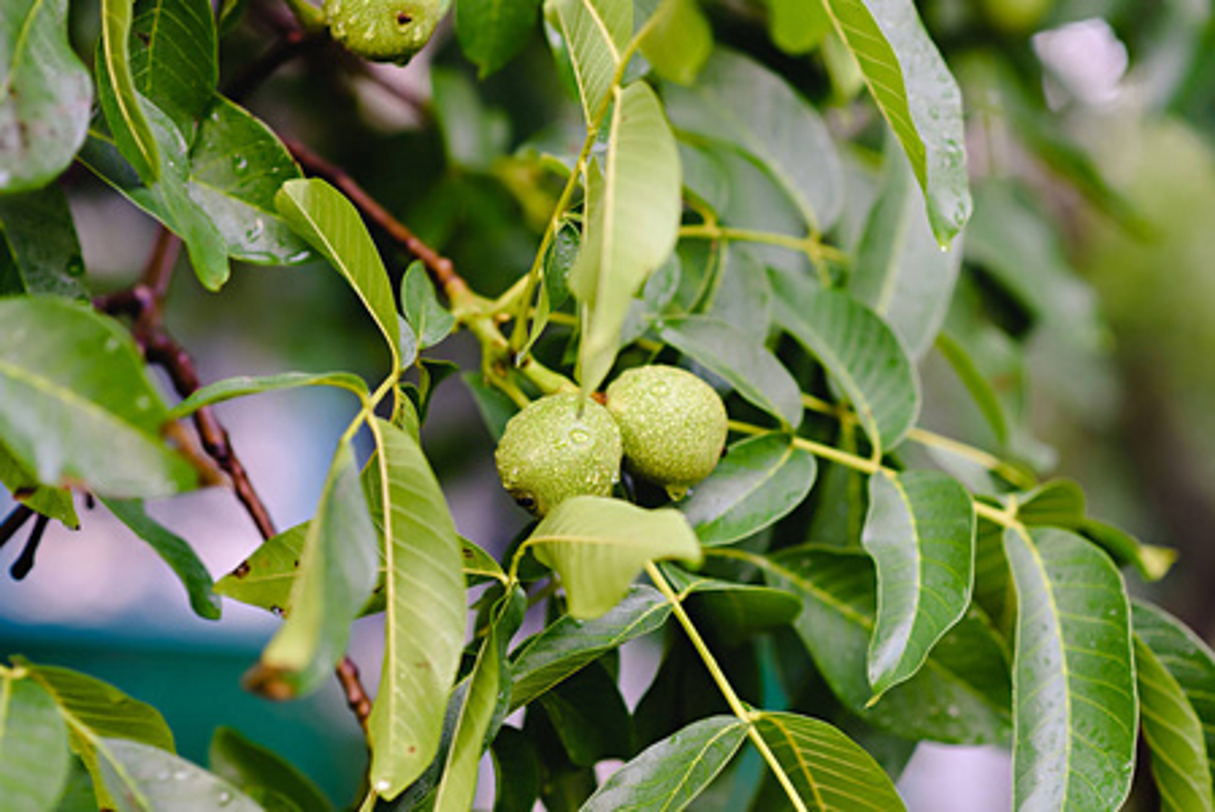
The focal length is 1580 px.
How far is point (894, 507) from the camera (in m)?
0.596
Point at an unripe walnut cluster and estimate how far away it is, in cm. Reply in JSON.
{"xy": [612, 437], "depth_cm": 54.1}
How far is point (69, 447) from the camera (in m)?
0.419
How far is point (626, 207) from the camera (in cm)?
45.9
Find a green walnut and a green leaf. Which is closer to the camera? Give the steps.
Green walnut: pixel (667, 426), depth ≈ 55.8 cm
Green leaf: pixel (412, 610), depth ≈ 47.5 cm
Depths: 47.5 < 55.8
Closer to the camera: green leaf
